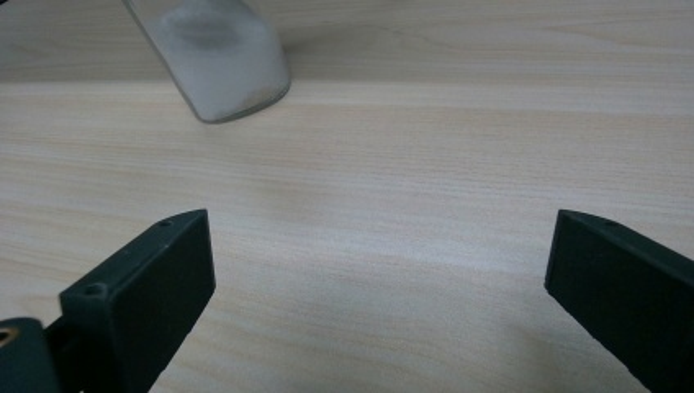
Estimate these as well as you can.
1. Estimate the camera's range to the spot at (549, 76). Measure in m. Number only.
0.192
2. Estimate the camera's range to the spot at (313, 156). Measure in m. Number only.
0.182
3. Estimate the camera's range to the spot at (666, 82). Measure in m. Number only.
0.176
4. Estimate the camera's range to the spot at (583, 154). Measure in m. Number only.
0.161
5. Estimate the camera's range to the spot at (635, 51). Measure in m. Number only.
0.191
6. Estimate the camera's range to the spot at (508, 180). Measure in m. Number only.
0.160
